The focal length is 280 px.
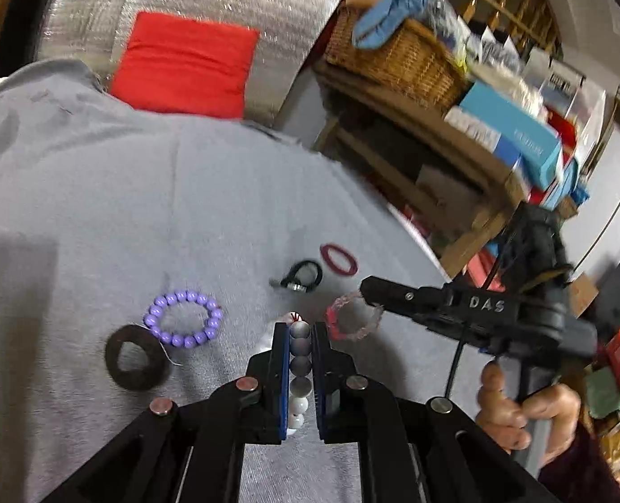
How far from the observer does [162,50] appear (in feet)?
1.756

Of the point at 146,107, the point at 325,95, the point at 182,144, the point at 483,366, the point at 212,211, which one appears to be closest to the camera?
the point at 212,211

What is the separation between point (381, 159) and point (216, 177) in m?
0.734

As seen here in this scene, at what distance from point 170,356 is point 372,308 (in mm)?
231

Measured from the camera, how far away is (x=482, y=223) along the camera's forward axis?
59.3cm

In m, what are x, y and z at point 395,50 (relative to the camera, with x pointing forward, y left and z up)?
(0.554, -0.231, 0.525)

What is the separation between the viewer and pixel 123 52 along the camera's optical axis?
1.763 feet

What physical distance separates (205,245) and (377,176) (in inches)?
36.32

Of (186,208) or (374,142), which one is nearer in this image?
(186,208)

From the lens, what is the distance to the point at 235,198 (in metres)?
0.354

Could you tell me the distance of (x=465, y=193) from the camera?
0.740m

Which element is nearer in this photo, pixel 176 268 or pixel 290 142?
pixel 176 268

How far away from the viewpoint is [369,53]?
591 mm

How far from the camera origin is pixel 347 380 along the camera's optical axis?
3.06 inches

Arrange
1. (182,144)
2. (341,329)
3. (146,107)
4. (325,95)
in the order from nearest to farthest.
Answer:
(341,329), (182,144), (146,107), (325,95)

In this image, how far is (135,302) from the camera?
0.597 feet

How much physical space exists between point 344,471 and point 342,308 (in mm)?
172

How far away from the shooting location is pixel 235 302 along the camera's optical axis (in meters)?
0.230

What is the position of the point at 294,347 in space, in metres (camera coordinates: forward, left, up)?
(0.109, 0.006, -0.039)

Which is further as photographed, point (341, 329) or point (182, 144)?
point (182, 144)

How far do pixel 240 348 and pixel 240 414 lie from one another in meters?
0.142

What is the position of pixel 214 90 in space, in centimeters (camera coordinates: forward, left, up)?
(63.7, 25.8, 45.0)

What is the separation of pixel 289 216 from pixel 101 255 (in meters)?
0.247
